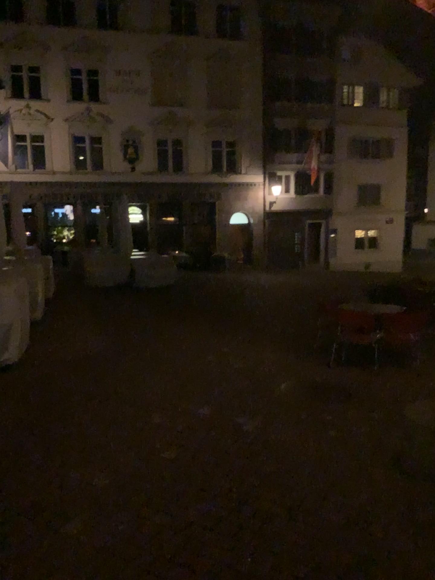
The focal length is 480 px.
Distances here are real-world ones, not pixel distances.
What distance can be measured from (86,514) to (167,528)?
456mm

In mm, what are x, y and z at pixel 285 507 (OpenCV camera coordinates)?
(397, 1289, 2785)

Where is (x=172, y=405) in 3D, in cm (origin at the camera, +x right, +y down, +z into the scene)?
(-40, 109, 433)

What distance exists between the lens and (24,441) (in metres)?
3.46

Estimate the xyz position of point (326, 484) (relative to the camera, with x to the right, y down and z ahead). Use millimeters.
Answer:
(697, 1279, 3074)

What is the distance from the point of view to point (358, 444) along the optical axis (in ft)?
12.2

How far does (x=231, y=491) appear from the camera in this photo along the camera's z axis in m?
2.93

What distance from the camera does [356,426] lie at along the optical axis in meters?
4.07

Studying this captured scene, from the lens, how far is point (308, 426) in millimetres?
4035

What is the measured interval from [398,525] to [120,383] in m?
2.96

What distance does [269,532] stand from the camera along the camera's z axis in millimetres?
2539

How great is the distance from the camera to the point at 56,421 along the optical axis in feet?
12.6

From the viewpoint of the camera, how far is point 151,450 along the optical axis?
3.42m

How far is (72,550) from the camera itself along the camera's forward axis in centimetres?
232
